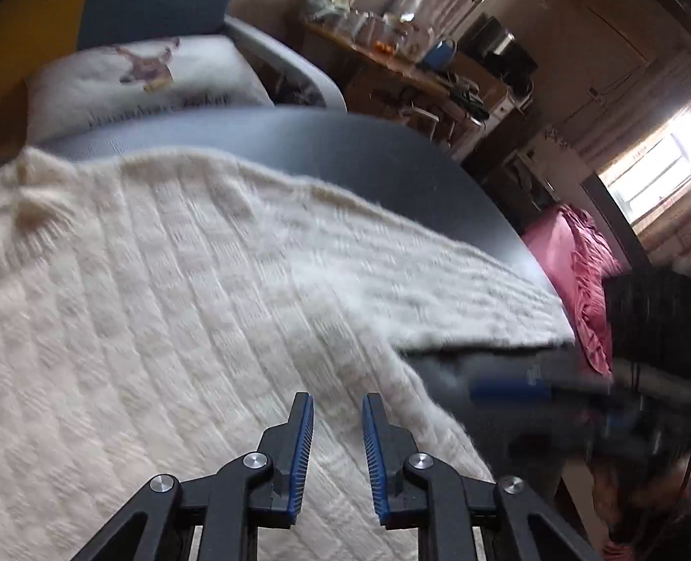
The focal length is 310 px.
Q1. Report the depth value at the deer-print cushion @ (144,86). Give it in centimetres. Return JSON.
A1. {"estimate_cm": 37.6}

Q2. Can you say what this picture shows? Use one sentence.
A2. A cream knitted sweater is spread out on a dark table in front of my gripper, with a printed cushion on a chair and a cluttered room behind it.

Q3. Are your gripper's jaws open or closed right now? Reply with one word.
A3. Open

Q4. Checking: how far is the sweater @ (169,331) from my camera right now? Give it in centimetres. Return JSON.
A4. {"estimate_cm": 12.7}

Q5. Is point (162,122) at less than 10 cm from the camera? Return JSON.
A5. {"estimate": false}

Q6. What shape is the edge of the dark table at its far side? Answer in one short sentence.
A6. The table's far edge is curved.

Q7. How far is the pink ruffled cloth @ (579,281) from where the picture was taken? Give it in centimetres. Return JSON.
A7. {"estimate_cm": 87.5}

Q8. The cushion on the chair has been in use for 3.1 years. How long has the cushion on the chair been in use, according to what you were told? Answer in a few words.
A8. 3.1 years

